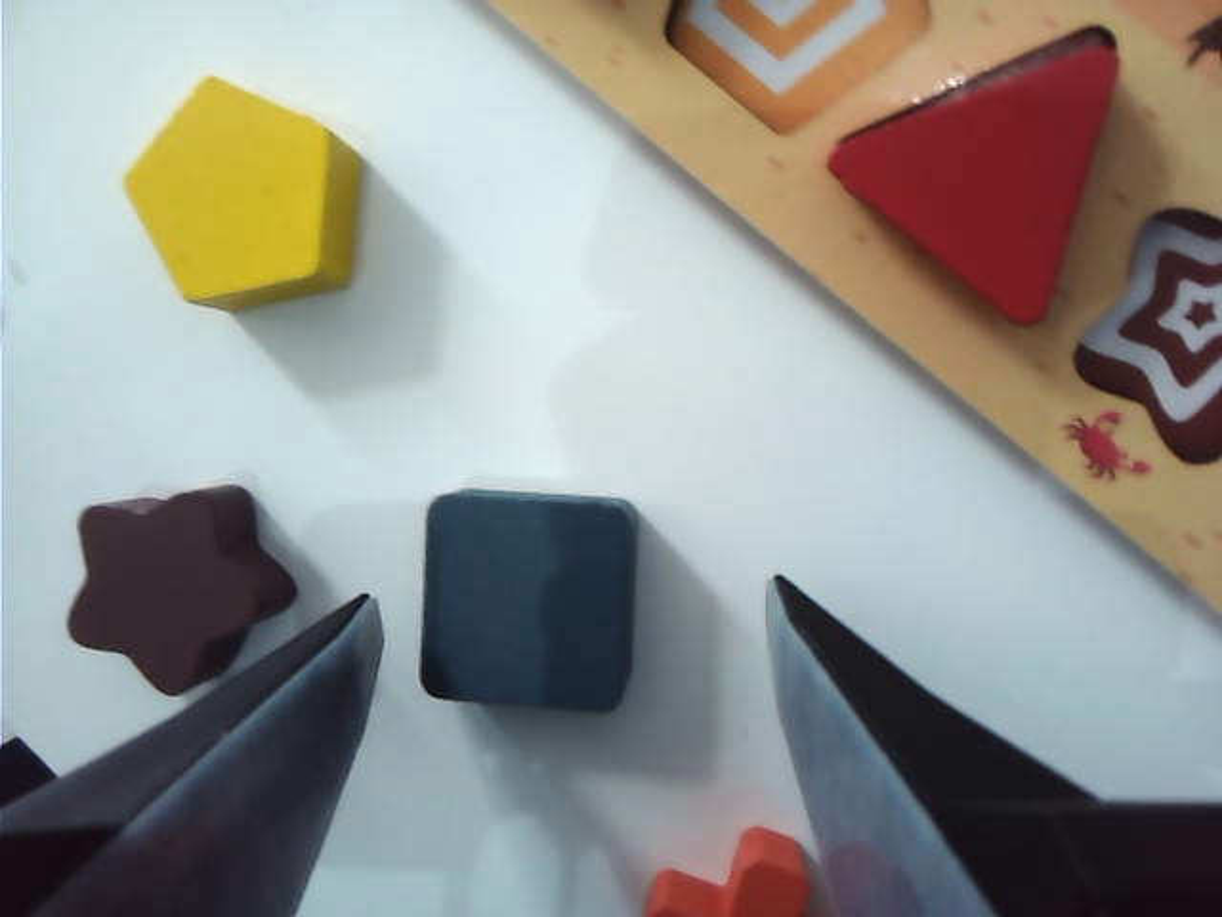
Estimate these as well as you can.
Input: Would the dark navy square block go between two walls 20 mm apart? (Y/N)
Output: N
Input: Guess how far the dark navy square block is from the lens.
Output: Roughly 128 mm
